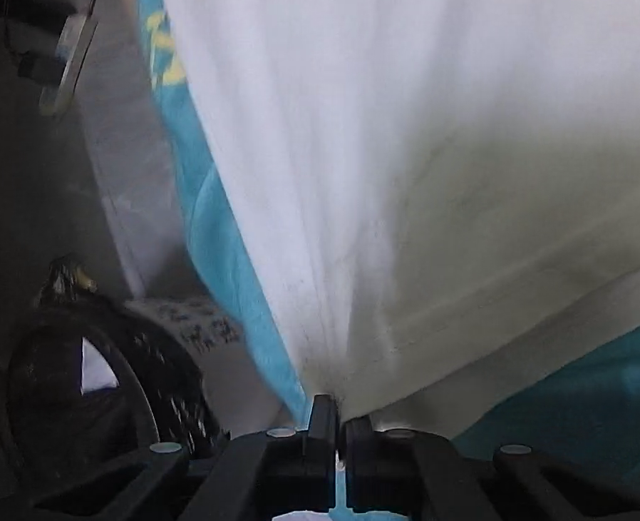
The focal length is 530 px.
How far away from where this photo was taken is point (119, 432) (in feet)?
1.882

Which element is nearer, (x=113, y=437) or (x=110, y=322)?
(x=110, y=322)

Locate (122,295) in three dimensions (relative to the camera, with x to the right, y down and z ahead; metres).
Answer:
(-0.321, 0.054, 0.826)

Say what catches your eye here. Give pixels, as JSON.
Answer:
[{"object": "T-shirt", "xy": [442, 73]}]

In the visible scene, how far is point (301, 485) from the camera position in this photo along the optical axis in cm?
9.5

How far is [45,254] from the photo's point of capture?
2.923 feet

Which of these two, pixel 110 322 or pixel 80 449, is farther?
pixel 80 449

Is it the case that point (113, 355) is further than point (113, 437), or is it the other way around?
point (113, 437)

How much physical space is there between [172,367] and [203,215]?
23.8cm

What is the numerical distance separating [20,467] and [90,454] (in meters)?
0.085

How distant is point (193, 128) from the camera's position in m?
0.277

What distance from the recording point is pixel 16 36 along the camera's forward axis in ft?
2.900

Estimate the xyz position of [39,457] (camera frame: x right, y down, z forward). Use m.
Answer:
(-0.313, 0.214, 0.502)

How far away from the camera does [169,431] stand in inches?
16.84

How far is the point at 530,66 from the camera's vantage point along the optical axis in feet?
0.491

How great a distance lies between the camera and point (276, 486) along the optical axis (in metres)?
0.094

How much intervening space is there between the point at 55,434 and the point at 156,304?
19.7 centimetres

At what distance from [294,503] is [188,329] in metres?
0.466
